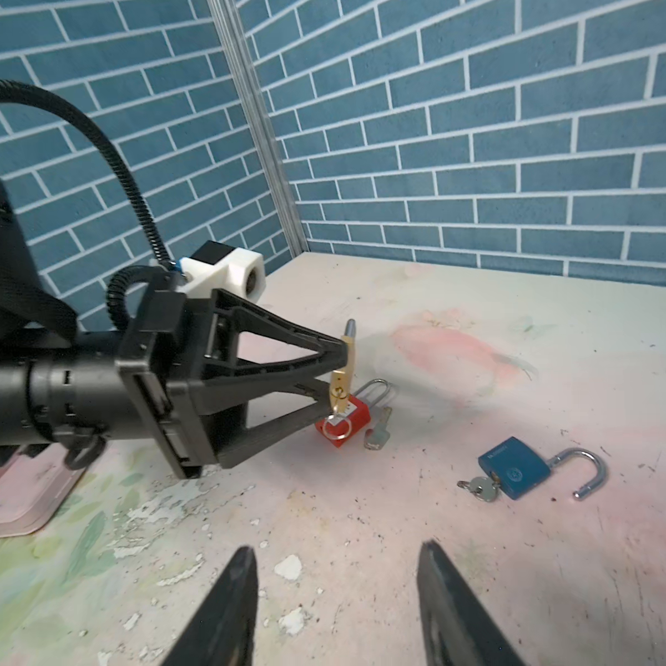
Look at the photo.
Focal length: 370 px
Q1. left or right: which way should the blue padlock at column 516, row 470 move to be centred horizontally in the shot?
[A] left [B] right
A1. [A]

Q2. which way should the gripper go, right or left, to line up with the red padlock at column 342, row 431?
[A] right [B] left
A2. [A]

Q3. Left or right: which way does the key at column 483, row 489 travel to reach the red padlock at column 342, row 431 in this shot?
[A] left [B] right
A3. [A]

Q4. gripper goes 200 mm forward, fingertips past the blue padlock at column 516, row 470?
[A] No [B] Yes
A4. [B]

